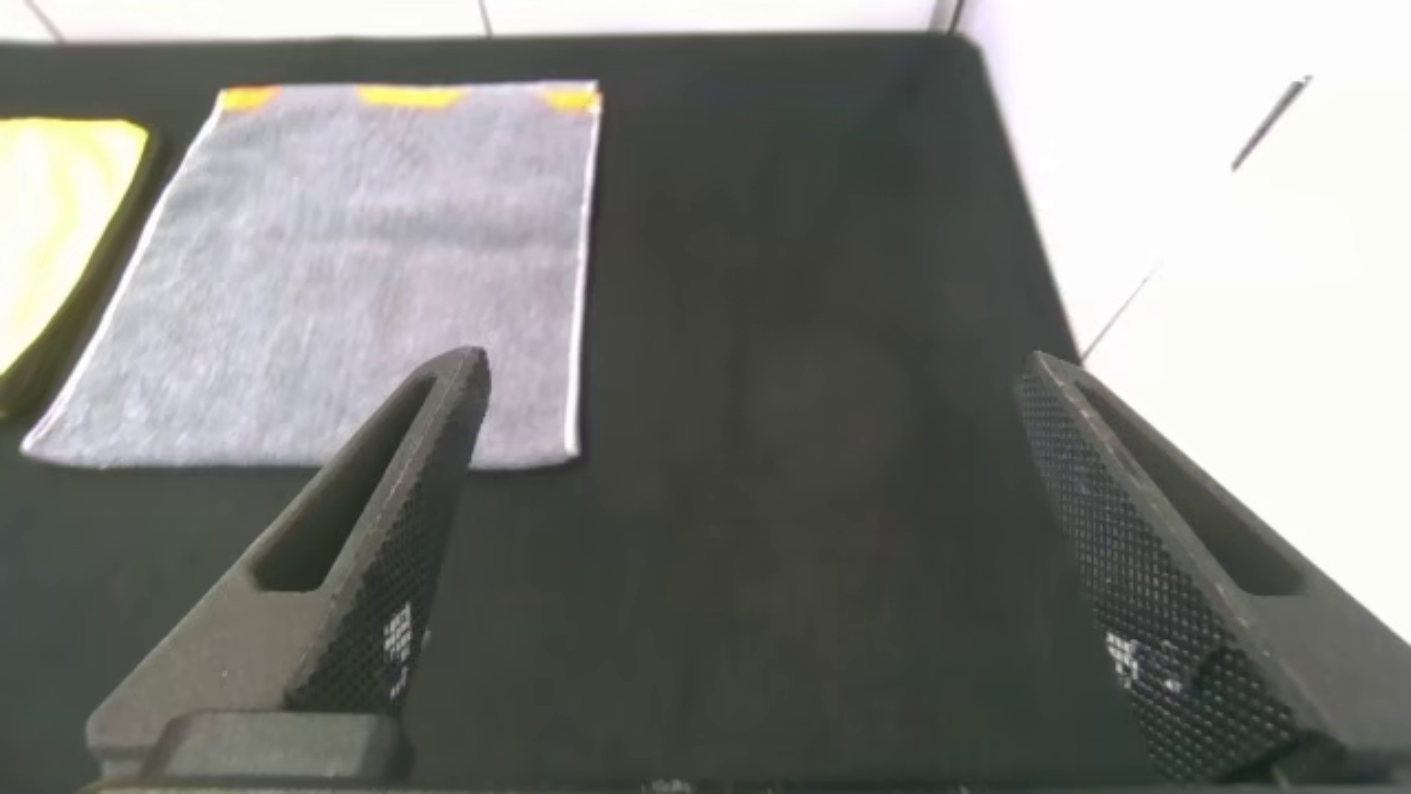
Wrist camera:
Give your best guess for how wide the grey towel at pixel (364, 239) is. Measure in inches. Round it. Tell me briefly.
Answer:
The grey towel at pixel (364, 239) is roughly 13 inches across.
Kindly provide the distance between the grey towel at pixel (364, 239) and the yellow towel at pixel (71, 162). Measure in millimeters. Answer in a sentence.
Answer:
The distance separating the grey towel at pixel (364, 239) and the yellow towel at pixel (71, 162) is roughly 276 millimeters.
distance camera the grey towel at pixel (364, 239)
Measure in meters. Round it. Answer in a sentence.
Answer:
The distance between the lens and the grey towel at pixel (364, 239) is 0.51 meters.
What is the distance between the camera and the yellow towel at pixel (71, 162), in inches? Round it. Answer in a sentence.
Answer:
Relative to the camera, the yellow towel at pixel (71, 162) sits at a depth of 22 inches.
